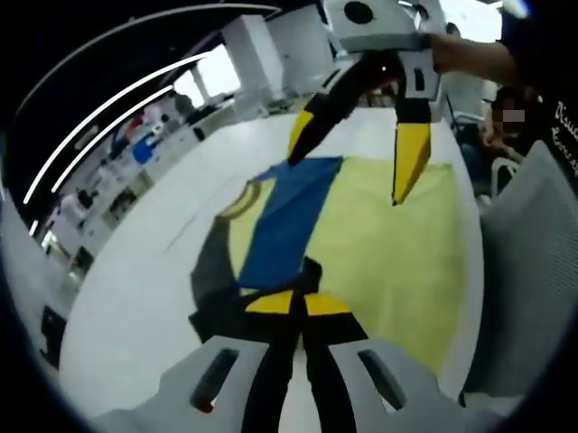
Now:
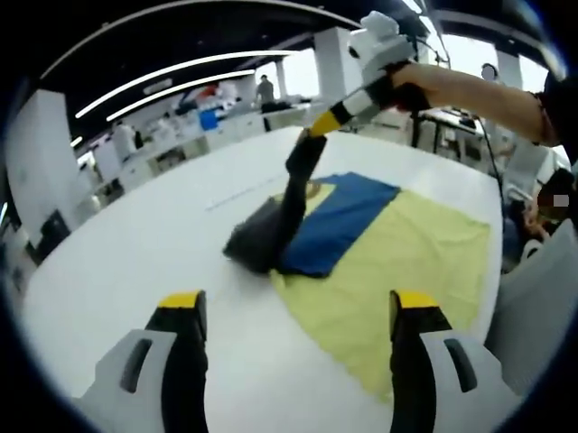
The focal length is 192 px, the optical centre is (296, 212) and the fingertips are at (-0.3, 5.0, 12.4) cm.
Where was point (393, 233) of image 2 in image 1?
[349, 208]
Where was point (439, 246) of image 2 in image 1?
[403, 205]
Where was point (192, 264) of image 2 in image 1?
[171, 312]
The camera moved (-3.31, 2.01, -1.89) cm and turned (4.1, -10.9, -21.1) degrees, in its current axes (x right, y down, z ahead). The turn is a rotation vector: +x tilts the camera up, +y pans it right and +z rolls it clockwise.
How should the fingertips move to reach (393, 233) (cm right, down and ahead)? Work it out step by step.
Match in image 1: (349, 208)
Lens distortion: too large to triangulate
Depth ≈ 29.3 cm
Right of the camera ≈ 16.4 cm
Down from the camera ≈ 3.5 cm
Offset = (right, down, depth) − fingertips = (16.4, 3.5, 29.3) − (-0.3, 5.0, 12.4) = (16.7, -1.5, 16.9) cm
Between the fingers? no
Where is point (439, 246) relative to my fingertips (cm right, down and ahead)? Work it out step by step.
Match in image 1: (403, 205)
Lens distortion: too large to triangulate
Depth ≈ 24.7 cm
Right of the camera ≈ 23.5 cm
Down from the camera ≈ 5.7 cm
Offset = (right, down, depth) − fingertips = (23.5, 5.7, 24.7) − (-0.3, 5.0, 12.4) = (23.8, 0.7, 12.3) cm
Between the fingers? no
